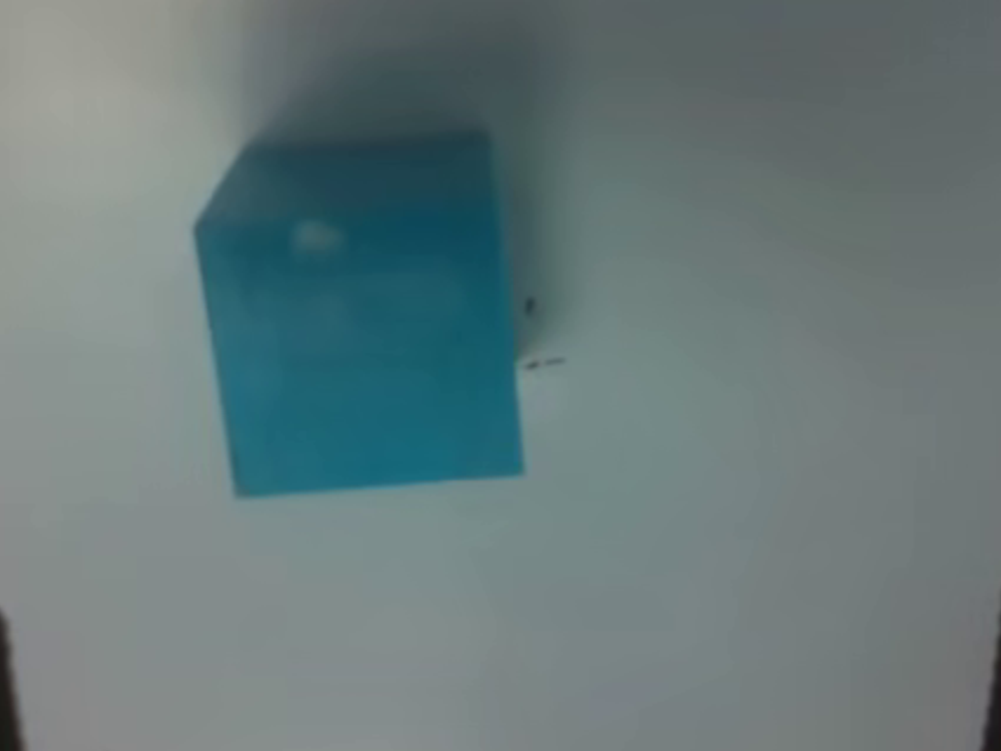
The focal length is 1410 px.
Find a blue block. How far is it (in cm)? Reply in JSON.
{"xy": [356, 290], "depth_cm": 18.7}
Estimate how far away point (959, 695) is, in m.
0.249
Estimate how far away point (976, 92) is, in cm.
21.6
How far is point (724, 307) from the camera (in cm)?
22.8
